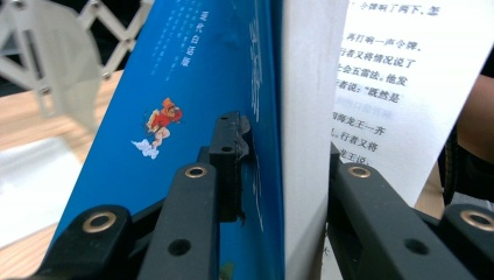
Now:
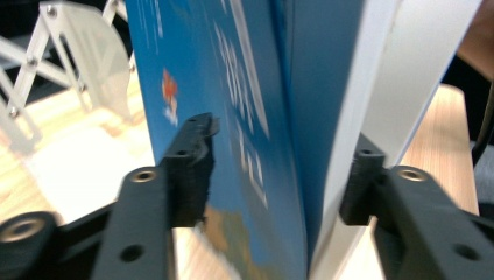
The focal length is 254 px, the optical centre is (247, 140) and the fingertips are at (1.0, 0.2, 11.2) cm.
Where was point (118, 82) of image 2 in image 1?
[87, 89]
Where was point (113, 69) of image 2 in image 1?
[84, 75]
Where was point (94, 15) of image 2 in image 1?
[69, 15]
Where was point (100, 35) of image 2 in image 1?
[74, 37]
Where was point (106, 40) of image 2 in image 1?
[80, 43]
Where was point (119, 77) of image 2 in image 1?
[89, 84]
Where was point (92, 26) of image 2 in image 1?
[66, 26]
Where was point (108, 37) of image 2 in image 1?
[83, 41]
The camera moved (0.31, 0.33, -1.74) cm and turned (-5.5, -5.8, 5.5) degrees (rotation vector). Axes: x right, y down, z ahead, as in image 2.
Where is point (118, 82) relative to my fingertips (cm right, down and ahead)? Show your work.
In image 1: (87, 89)
Lens distortion: small
With the camera's turn undone = (87, 89) rotated by (5.5, 5.8, -5.5) degrees = (113, 81)
Shift in x = 113 - 118 = -5 px, too small to triangulate
Estimated depth ≈ 29.6 cm
Right of the camera ≈ -15.2 cm
Down from the camera ≈ -6.8 cm
Offset = (right, down, depth) - fingertips = (-15.2, -6.8, 29.6) - (1.0, 0.2, 11.2) = (-16.2, -7.0, 18.4) cm
If I closed now, would that point be between the fingertips? no
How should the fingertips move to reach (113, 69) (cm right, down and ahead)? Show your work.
In image 1: (84, 75)
Lens distortion: small
With the camera's turn undone = (84, 75) rotated by (5.5, 5.8, -5.5) degrees = (108, 67)
Shift in x = 108 - 113 = -5 px, too small to triangulate
Estimated depth ≈ 28.6 cm
Right of the camera = (x - centre x) * depth / focal length = (113 - 247) * 28.6 / 254 = -15.1 cm
Down from the camera = (y - centre y) * depth / focal length = (69 - 140) * 28.6 / 254 = -8.0 cm
Offset = (right, down, depth) - fingertips = (-15.1, -8.0, 28.6) - (1.0, 0.2, 11.2) = (-16.1, -8.2, 17.4) cm
If I closed now, would that point be between the fingertips? no
